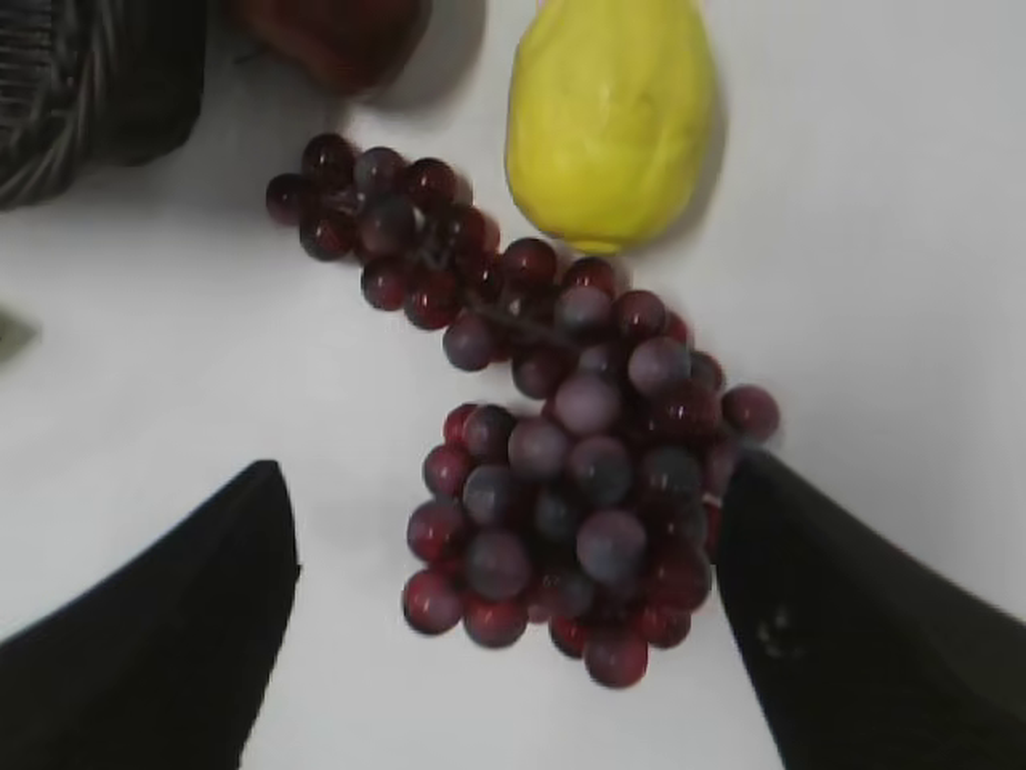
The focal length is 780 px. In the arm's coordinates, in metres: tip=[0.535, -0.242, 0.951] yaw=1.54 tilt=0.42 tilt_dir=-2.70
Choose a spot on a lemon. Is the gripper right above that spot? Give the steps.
Lemon: pixel (609, 117)
Where the gripper would land: (572, 425)
Error right in the image ≈ 0.009 m
Error up in the image ≈ 0.086 m
Image right, in the arm's axes = (cos(yaw), sin(yaw)) = (cos(1.54), sin(1.54)) = (0.031, 1.000)
Image up, in the arm's axes = (-sin(yaw), cos(yaw)) = (-1.000, 0.031)
Move = error right × image right + error up × image up = 0.009 × (0.031, 1.000) + 0.086 × (-1.000, 0.031) = (-0.086, 0.012) m
New position = tip + move = (0.535, -0.242) + (-0.086, 0.012) = (0.449, -0.230) m
Distance to move = √((-0.086)² + 0.012²) = 0.087 m
Lined up (within 0.02 m)? 0.087 ≥ 0.02, so no
